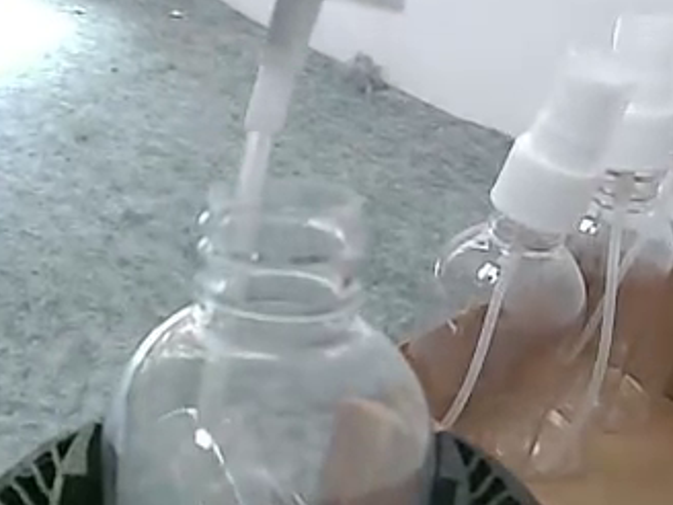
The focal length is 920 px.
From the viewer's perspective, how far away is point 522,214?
24.6 centimetres

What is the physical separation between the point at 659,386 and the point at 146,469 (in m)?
0.285

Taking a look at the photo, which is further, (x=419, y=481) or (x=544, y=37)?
(x=544, y=37)

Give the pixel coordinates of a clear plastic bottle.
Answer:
(278, 286)

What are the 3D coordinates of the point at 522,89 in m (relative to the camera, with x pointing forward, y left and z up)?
(0.591, -0.114, 0.101)

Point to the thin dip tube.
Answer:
[267,79]

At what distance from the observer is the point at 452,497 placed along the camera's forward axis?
115 mm

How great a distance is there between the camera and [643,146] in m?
0.276

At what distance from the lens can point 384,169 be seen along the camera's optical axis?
20.62 inches

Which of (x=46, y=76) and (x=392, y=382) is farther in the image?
(x=46, y=76)

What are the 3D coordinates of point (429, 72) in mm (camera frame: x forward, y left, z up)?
(618, -61, 118)

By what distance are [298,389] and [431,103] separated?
20.60 inches

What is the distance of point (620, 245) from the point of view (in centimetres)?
29.2

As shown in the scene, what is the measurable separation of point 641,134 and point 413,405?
0.587 ft

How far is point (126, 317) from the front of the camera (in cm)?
33.1

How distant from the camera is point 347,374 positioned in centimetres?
11.6

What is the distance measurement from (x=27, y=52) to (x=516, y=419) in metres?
0.369

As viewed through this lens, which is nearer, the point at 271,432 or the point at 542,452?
the point at 271,432

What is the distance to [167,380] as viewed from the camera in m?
0.117
